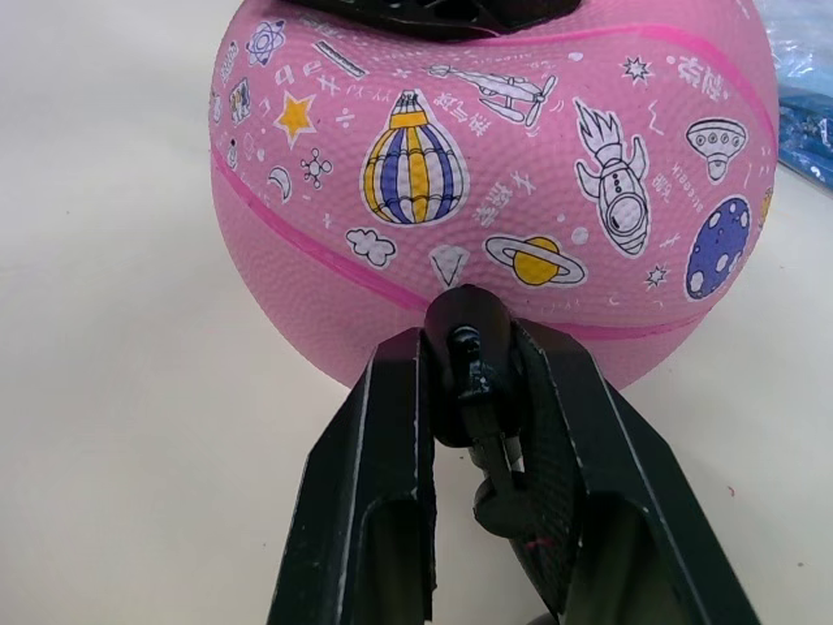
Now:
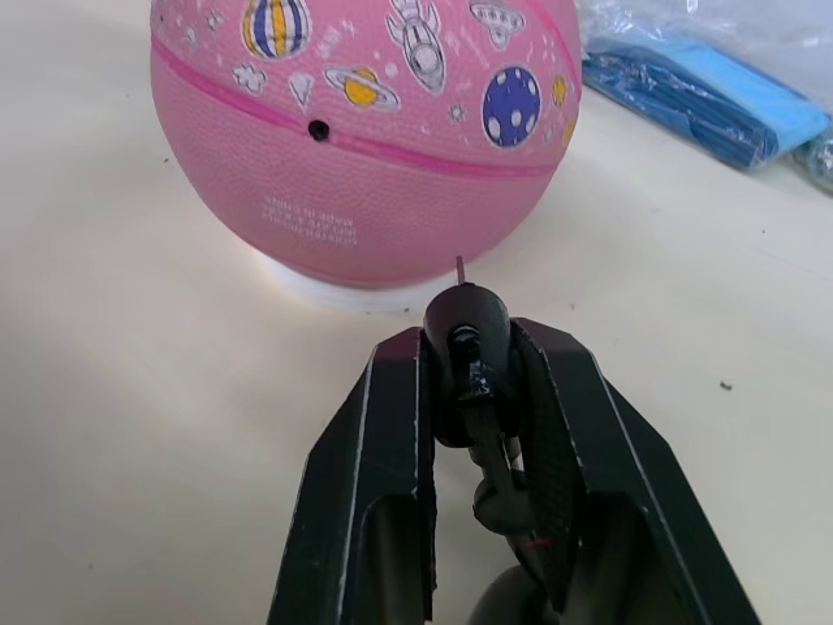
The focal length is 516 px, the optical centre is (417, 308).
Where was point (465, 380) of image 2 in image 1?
on the gripper
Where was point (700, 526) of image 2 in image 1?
on the gripper
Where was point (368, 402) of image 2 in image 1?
on the gripper
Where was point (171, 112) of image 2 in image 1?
moved
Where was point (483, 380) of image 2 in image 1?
on the gripper
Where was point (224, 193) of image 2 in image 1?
moved
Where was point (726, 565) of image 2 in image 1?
on the gripper
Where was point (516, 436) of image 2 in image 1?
on the gripper
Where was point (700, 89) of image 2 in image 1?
out of view
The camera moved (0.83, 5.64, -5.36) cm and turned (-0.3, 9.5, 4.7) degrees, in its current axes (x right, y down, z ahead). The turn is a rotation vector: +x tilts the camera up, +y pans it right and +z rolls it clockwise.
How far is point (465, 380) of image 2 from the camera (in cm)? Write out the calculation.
In image 1: it moves with the camera, so can't triangulate
Estimated depth ≈ 8.0 cm
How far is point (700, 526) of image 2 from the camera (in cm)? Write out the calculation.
In image 1: it moves with the camera, so can't triangulate
Estimated depth ≈ 6.0 cm
